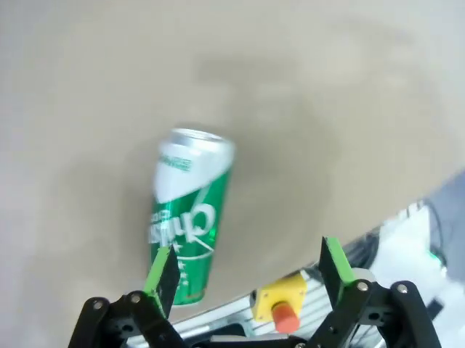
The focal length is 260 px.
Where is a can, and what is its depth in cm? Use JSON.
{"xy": [194, 164], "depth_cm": 15.9}
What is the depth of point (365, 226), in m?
0.25
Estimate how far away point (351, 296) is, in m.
0.09
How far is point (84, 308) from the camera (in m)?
0.09
